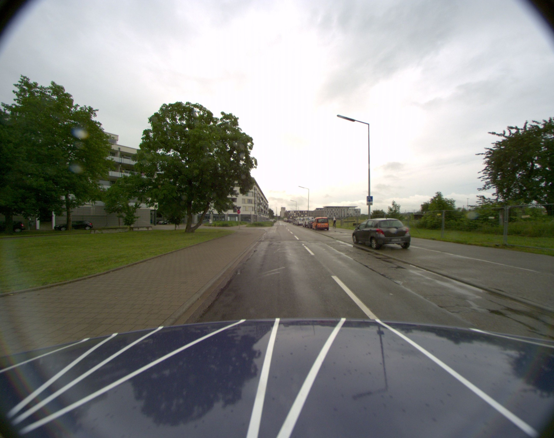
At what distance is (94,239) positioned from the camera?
508 inches

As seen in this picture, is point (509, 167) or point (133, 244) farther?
point (509, 167)

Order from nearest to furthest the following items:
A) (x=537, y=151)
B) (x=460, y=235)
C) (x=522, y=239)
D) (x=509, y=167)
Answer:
(x=522, y=239)
(x=460, y=235)
(x=537, y=151)
(x=509, y=167)

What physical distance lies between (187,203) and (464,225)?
89.9ft

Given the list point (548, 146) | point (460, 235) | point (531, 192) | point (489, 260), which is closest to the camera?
point (489, 260)

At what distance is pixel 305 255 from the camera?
8.71 meters

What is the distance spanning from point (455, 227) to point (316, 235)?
14.5 meters

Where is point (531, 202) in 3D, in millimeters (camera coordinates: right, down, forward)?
(25178, -1861, 19318)

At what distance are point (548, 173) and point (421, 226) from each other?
11014mm

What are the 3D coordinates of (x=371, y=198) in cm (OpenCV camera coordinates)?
(676, -167, 1415)

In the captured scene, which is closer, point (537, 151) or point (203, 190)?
point (203, 190)

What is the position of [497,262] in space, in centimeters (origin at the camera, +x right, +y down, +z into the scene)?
(784, 147, 694)

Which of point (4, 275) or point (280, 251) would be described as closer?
point (4, 275)

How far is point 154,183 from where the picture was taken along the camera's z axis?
17.4 meters

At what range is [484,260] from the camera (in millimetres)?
7312

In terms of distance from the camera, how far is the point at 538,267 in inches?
246

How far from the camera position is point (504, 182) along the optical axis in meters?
20.8

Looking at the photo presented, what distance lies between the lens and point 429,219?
907 inches

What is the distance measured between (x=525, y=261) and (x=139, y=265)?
1364cm

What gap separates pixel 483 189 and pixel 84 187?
42425mm

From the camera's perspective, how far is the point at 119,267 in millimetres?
6281

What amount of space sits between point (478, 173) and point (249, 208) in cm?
6239

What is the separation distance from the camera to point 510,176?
19.7 m
